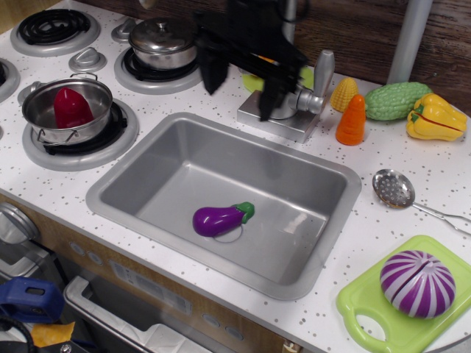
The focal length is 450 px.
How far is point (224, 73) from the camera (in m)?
0.40
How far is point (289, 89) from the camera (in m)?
0.34
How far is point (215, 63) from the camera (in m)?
0.38
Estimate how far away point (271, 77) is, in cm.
33.7
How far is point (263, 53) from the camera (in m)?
0.33
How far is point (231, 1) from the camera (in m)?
0.31
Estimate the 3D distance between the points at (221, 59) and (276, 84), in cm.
7.0
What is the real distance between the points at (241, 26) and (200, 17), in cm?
4.7
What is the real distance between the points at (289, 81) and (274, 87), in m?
0.01
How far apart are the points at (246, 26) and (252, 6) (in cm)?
1.8
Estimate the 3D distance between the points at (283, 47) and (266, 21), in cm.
2.3
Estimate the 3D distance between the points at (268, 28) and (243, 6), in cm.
3.1
